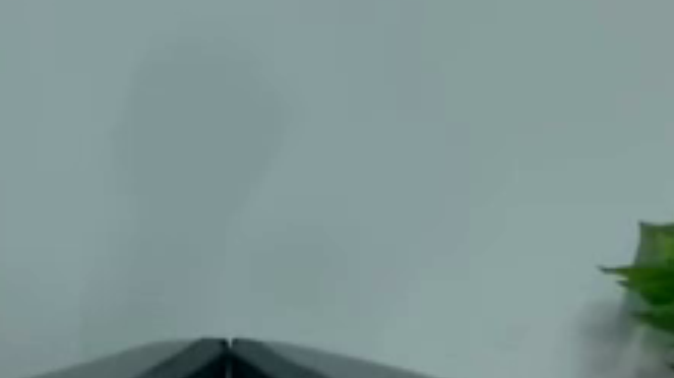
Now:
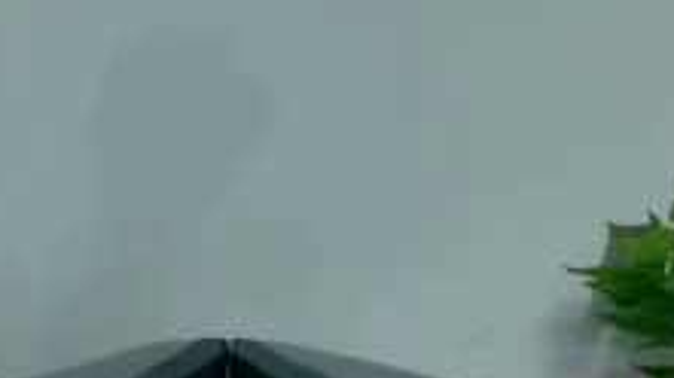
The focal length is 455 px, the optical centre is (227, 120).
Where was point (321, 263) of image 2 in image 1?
[352, 267]
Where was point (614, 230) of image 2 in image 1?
[646, 229]
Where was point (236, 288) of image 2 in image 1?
[266, 292]
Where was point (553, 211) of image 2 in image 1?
[584, 212]
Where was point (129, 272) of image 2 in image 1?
[158, 278]
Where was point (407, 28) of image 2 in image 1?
[434, 31]
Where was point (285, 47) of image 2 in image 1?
[312, 51]
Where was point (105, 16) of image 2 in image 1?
[131, 24]
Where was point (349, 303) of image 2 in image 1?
[380, 307]
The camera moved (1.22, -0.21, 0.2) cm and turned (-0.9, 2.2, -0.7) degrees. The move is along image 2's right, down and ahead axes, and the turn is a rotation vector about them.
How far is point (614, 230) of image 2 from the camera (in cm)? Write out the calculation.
Match in image 1: (646, 229)
Lens distortion: too large to triangulate
Depth ≈ 33.9 cm
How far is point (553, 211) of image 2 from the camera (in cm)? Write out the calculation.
Match in image 1: (584, 212)
Lens distortion: too large to triangulate
Depth ≈ 36.9 cm
